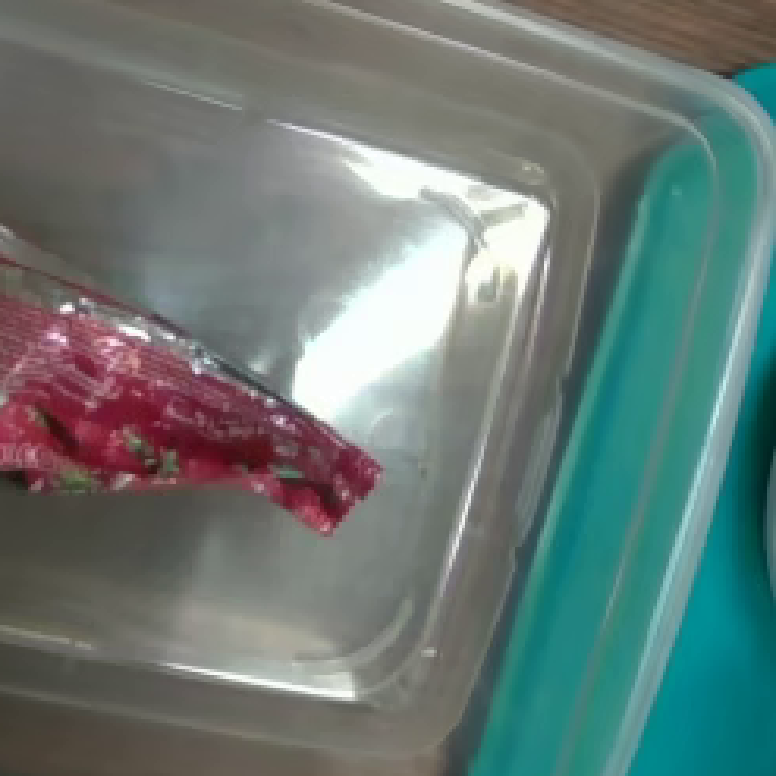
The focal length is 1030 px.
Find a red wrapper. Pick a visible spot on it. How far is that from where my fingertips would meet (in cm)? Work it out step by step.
Where the fingertips would meet: at (285, 772), depth ~ 9.5 cm
Red wrapper: at (136, 413), depth ~ 25.9 cm
Forward = object depth - fingertip depth = 25.9 - 9.5 = 16.4 cm
Right of the fingertips ~ -3.9 cm
Down from the fingertips ~ -3.3 cm
Distance = sqrt(forward**2 + right**2 + down**2) = sqrt(16.4**2 + (-3.9)**2 + (-3.3)**2) = 17.2 cm
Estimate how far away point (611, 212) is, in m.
0.30
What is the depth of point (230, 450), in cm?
26.6
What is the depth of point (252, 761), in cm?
31.1
